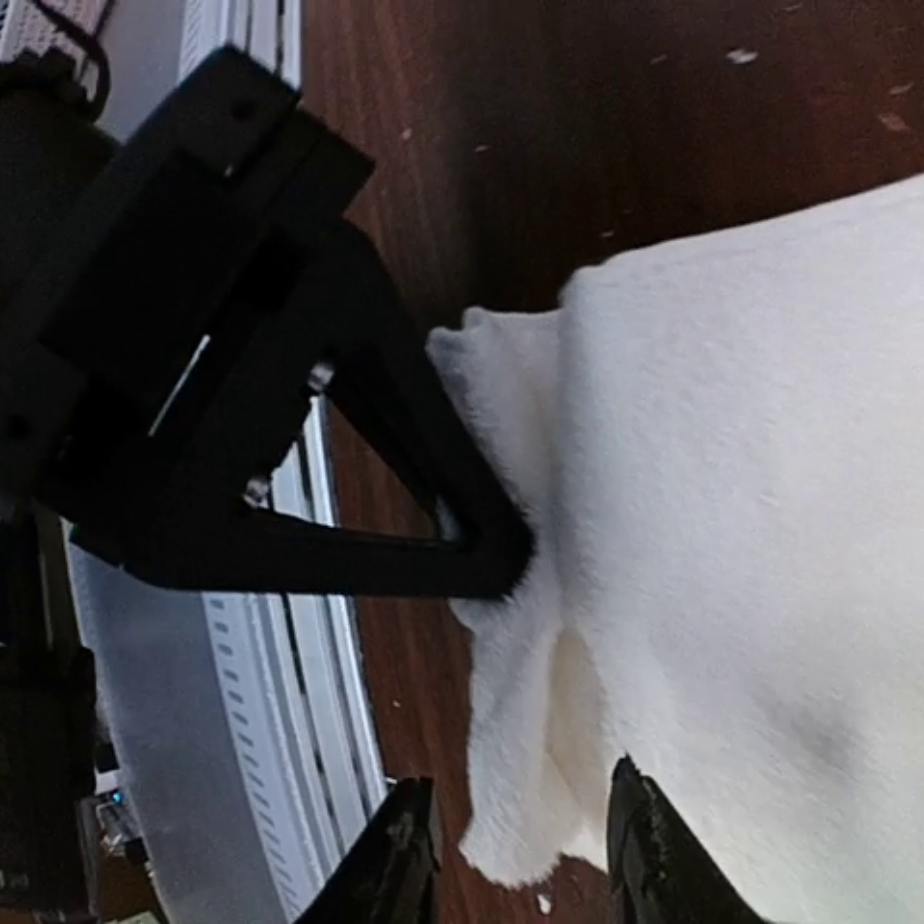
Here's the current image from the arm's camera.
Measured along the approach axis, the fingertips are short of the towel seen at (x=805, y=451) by 1.4 inches.
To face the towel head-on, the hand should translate 1.9 inches to the right and 1.8 inches up.
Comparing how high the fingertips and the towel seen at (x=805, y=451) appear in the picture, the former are lower.
